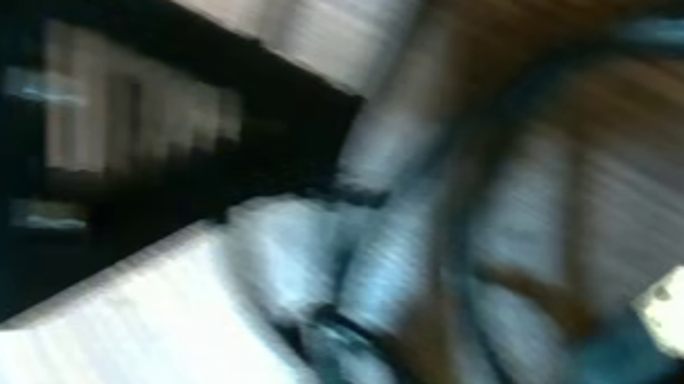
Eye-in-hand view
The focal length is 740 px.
Could you tell me how far apart the spot at pixel (495, 64) and the spot at pixel (161, 59) really are in centimetres? Number only.

6.8

Work out how far the spot at pixel (495, 64) is from the camera's viewpoint. Use centimetres. Number only.

15.3

How much further from the camera does the spot at pixel (461, 154) appear to be than the spot at pixel (95, 184) in centimetres? Number only.

3.7

Tell me which of the spot at pixel (25, 337) and the spot at pixel (161, 59) is more distant from the lens.

spot at pixel (25, 337)

